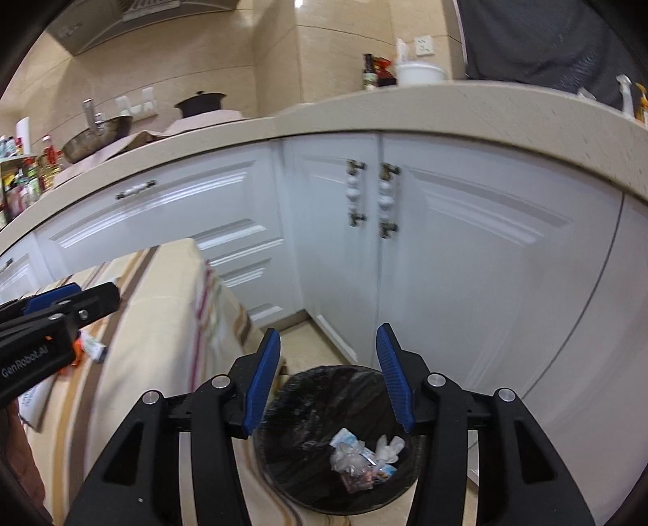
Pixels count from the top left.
The camera is separated from pixel (190, 148) by 50.0 cm.
Out of pixel (410, 103) and pixel (311, 423), the one further from the camera is pixel (311, 423).
Of pixel (455, 357) and pixel (157, 128), the one in front from the camera's view is pixel (455, 357).
Of pixel (304, 449) and pixel (425, 406), the one with the larger depth is pixel (304, 449).
Straight-line distance, pixel (425, 406) to pixel (190, 148): 67.4 cm.
